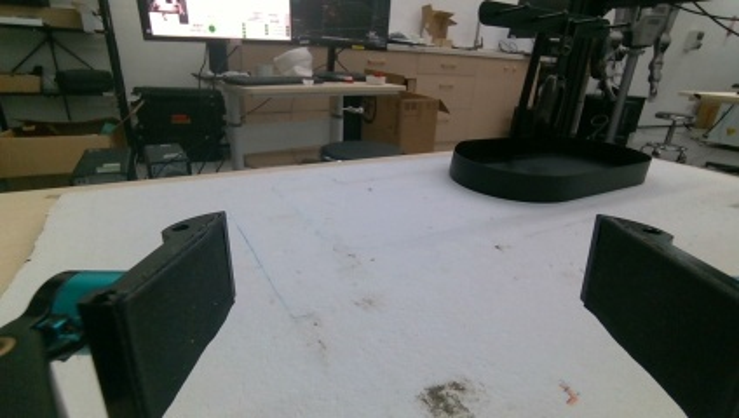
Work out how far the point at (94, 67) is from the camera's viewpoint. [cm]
263.0 centimeters

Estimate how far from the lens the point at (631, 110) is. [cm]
362.6 centimeters

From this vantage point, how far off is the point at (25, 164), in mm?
2280 millimeters

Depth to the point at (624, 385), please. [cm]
17.5 centimeters

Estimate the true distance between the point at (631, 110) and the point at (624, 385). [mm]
4336 millimeters

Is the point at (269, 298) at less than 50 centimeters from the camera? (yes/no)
Yes

